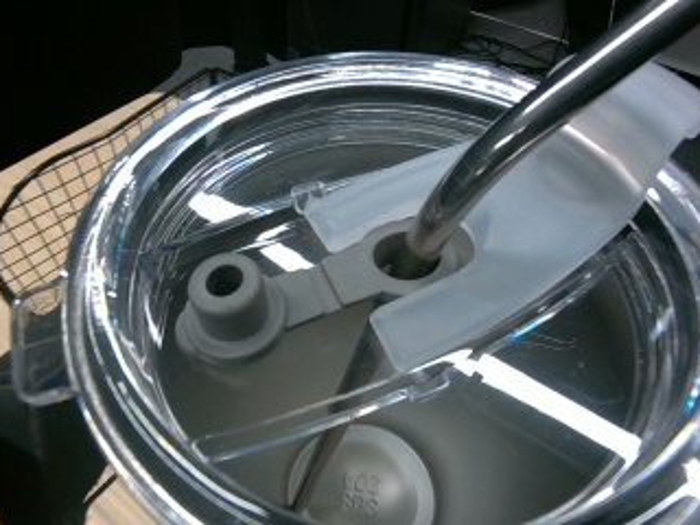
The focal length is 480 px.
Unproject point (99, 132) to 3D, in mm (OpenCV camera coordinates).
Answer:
(-300, -156, 557)

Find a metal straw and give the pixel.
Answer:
(530, 121)

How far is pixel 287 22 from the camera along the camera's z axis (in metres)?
1.60

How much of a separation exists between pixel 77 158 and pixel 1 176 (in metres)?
0.08

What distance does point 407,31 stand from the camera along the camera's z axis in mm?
1569

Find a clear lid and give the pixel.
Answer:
(421, 318)

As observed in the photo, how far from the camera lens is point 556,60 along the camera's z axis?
81.71 inches

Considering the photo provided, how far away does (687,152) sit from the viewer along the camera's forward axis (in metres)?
1.72

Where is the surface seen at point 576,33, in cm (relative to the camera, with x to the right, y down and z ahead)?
(90.5, -91.6, 191.7)

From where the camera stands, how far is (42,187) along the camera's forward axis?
0.49 meters

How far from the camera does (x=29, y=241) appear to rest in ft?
1.45

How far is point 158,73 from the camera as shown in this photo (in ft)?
4.63

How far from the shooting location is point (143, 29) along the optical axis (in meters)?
1.30
